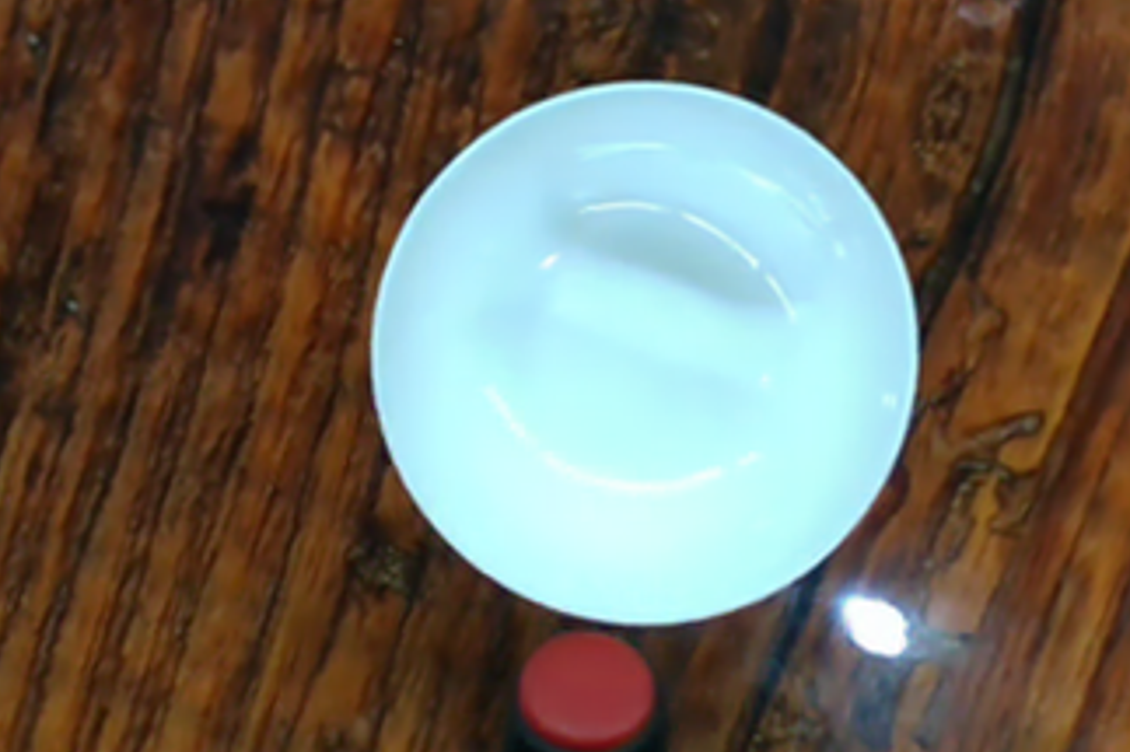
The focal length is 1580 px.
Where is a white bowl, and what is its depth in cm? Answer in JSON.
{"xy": [648, 313], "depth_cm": 50.9}
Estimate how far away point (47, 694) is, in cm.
51.5
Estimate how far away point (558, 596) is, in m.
0.455
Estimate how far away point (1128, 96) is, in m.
0.526
